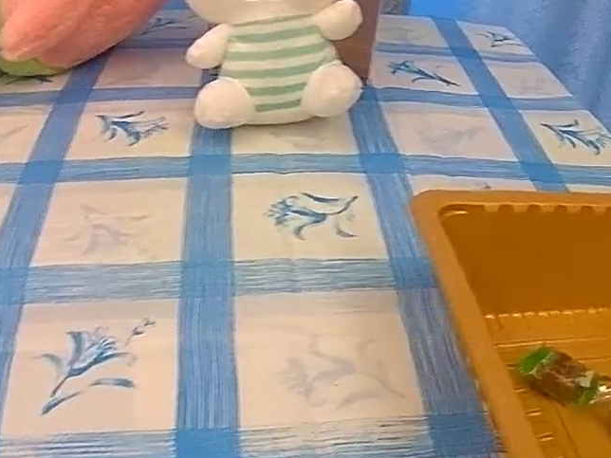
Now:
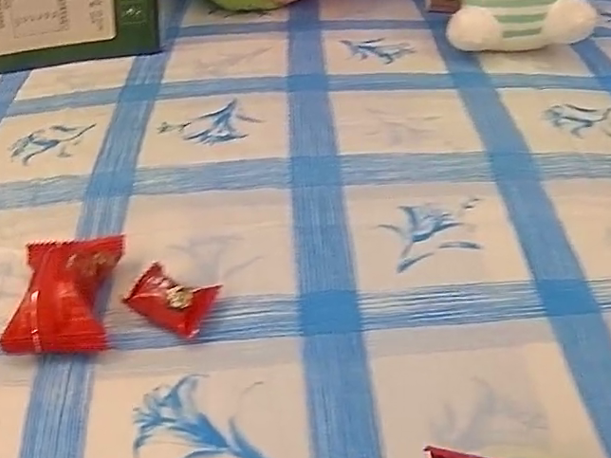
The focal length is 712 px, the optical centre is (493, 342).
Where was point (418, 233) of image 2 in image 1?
[77, 366]
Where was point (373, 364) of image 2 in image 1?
out of view
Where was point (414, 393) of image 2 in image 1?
out of view
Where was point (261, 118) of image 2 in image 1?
out of view
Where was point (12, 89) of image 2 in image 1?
out of view
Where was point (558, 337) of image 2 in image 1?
out of view
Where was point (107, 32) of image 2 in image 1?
out of view
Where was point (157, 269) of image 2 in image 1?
out of view
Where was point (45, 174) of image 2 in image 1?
out of view
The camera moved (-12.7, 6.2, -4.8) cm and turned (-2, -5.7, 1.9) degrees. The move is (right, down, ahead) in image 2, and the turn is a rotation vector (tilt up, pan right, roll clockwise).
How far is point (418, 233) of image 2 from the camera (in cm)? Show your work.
Match in image 1: (77, 366)
Lens distortion: too large to triangulate
Depth ~ 35.8 cm
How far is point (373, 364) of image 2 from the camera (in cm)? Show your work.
Match in image 1: out of view, so can't triangulate
Depth ~ 29.5 cm
